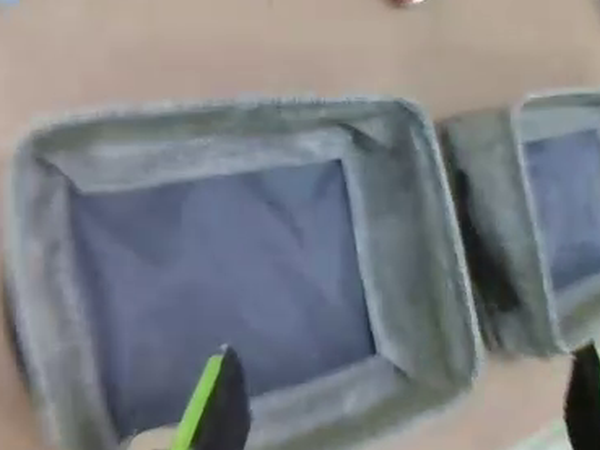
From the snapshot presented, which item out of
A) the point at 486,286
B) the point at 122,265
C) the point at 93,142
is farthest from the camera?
the point at 486,286

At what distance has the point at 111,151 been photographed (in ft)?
1.184

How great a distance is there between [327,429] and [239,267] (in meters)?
0.129

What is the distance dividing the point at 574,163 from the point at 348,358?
34.1 centimetres

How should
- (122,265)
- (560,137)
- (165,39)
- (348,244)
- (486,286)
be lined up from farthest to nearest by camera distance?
1. (560,137)
2. (486,286)
3. (348,244)
4. (165,39)
5. (122,265)

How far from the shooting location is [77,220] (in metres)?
0.361

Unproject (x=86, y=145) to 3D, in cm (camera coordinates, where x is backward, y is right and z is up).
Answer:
(-34.6, -13.2, 4.8)

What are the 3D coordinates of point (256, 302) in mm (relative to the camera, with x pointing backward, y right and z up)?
(-410, -31, -54)

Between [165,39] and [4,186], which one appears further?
[165,39]

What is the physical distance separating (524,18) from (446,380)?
408 millimetres

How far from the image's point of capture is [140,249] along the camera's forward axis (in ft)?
1.243

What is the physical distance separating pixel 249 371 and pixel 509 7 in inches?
18.19

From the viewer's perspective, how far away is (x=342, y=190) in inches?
17.68

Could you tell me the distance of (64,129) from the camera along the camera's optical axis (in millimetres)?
299

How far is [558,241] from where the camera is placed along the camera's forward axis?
55.5 cm

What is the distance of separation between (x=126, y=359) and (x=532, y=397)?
37.9 centimetres

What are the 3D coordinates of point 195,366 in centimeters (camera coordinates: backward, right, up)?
(-38.6, -7.1, -9.4)

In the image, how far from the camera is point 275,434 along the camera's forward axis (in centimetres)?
39.4

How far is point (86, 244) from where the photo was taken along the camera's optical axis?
36.2cm

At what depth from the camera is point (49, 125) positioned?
28.3 centimetres

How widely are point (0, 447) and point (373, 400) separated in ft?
0.884

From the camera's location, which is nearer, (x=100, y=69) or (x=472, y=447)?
(x=100, y=69)

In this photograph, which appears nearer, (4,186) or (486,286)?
(4,186)
